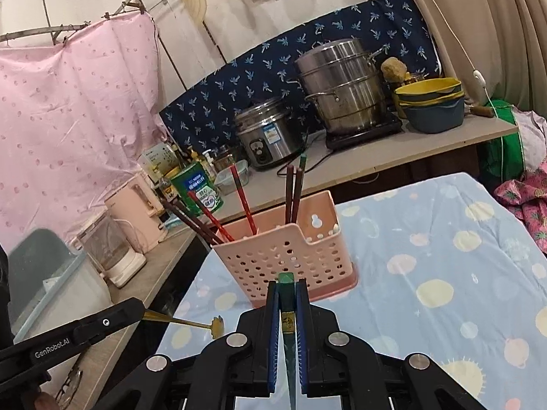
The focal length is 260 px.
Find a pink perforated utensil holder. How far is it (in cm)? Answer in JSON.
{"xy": [308, 248], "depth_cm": 35.4}
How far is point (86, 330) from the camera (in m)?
0.11
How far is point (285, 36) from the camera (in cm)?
95.0
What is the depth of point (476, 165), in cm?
69.8
